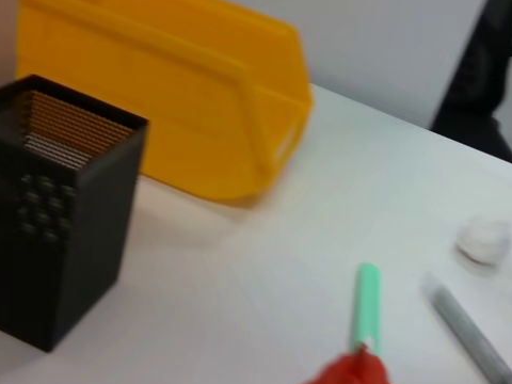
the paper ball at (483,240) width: 0.041 m
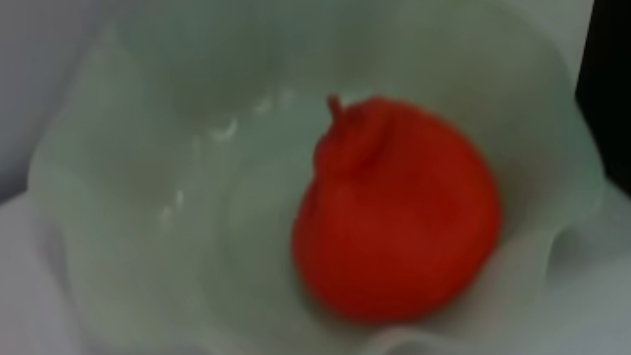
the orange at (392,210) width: 0.077 m
